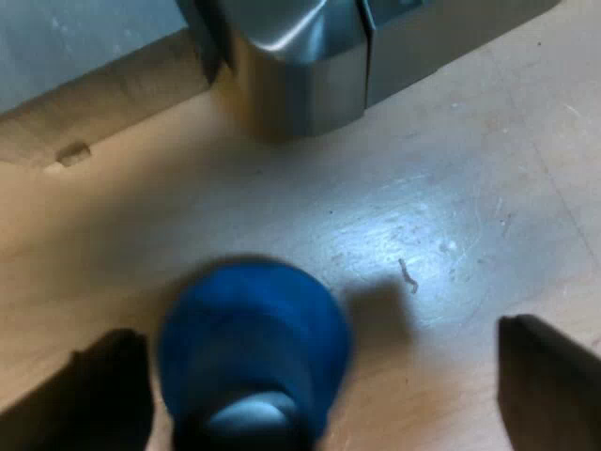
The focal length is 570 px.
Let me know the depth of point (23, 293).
Depth: 15.5 cm.
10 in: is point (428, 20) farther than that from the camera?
nope
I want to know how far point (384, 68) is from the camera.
I'd estimate 12.7 cm.
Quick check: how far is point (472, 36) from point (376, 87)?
Looks like 2.7 cm.
